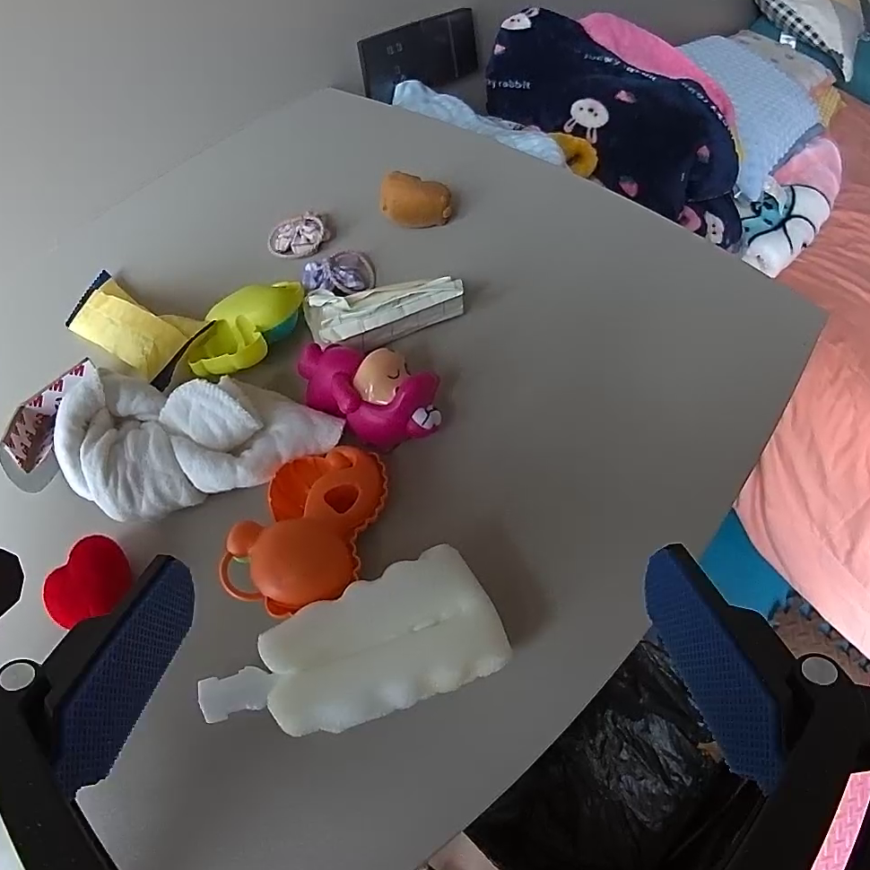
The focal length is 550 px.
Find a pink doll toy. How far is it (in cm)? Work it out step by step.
Location: (372, 391)
Edge pixels: (348, 427), (392, 350)
Apparent span = √((392 − 348)² + (427 − 350)²) = 89 px
Actual span ≈ 3.7 cm
Distance from the camera = focal length × actual span ÷ apparent span = 550 × 3.7 ÷ 89 = 22.9 cm
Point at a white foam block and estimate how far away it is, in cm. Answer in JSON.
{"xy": [368, 656], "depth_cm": 17.2}
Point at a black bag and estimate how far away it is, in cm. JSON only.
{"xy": [625, 786], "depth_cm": 64.7}
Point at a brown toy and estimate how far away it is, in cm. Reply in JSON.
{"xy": [413, 198], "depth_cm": 31.8}
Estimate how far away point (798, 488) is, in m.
0.662
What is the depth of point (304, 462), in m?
0.227
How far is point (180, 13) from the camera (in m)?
0.348
